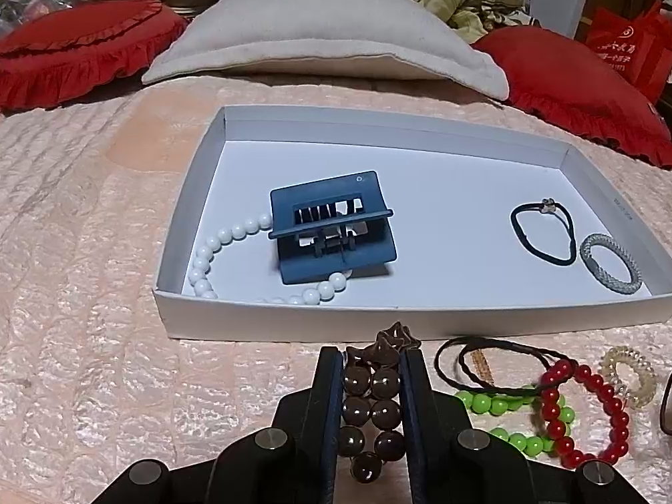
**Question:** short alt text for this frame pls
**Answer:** Gripper holding brown beads near a white box of hair accessories

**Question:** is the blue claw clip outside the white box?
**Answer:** No, it's sitting inside the box.

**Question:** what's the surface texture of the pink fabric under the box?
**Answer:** It looks quilted and wrinkled, with a slight sheen.

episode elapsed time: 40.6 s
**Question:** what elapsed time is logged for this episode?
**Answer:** The logged elapsed time is 40.6 s.

**Question:** What is the Euclidean distance between the bedspread at (40,396) and the navy clip at (332,236)? Tell me briefly.
**Answer:** Roughly 17.5 cm.

